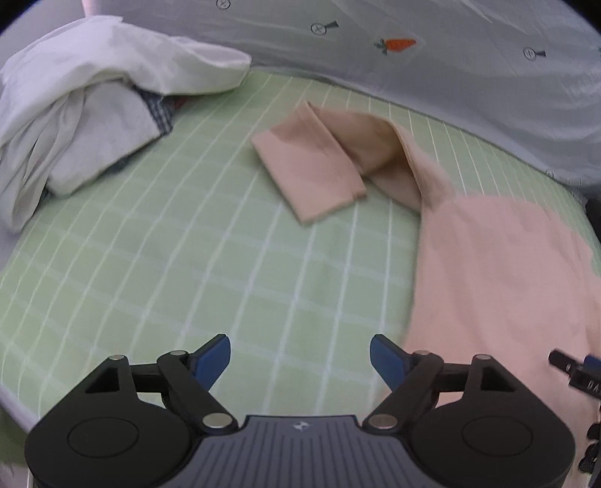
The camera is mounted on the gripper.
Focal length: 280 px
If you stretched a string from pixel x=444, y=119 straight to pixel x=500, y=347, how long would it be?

44.0 centimetres

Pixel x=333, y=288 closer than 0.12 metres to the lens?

No

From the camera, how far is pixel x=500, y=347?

22.4 centimetres

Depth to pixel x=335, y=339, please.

21.9 centimetres

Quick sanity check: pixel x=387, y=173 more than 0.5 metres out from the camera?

No

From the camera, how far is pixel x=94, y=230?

24.1 centimetres

